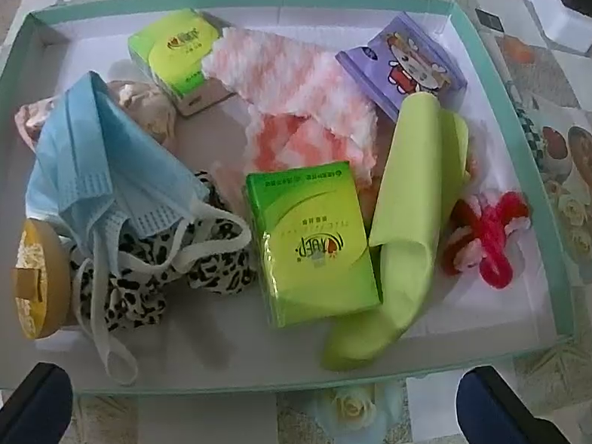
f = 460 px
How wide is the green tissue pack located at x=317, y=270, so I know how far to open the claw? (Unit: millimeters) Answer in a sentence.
From the image, the width of the green tissue pack located at x=317, y=270 is estimated at 46 mm.
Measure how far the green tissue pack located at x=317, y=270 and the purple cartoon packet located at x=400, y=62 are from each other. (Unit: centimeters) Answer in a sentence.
The distance of the green tissue pack located at x=317, y=270 from the purple cartoon packet located at x=400, y=62 is about 11.9 cm.
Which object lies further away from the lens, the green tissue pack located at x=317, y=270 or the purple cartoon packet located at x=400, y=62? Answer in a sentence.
Between the purple cartoon packet located at x=400, y=62 and the green tissue pack located at x=317, y=270, the one that lies farther from the camera is the purple cartoon packet.
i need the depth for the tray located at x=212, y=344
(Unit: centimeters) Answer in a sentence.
The distance from the camera to the tray located at x=212, y=344 is 20.3 cm.
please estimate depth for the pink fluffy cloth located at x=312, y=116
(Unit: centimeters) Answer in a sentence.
The depth of the pink fluffy cloth located at x=312, y=116 is 21.0 cm.
